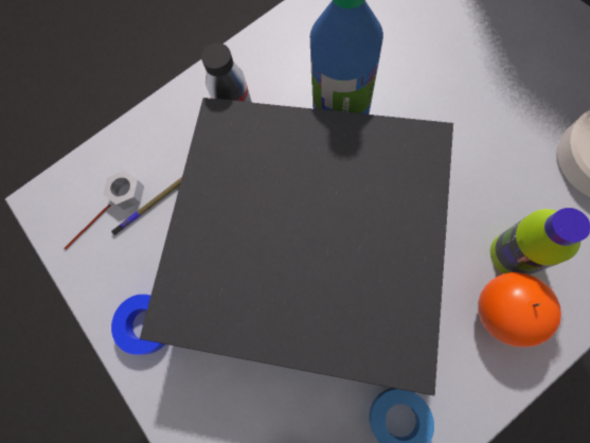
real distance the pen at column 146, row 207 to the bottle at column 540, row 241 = 414 mm
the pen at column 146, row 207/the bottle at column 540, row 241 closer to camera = the bottle
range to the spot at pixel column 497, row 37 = 546 mm
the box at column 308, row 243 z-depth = 386 mm
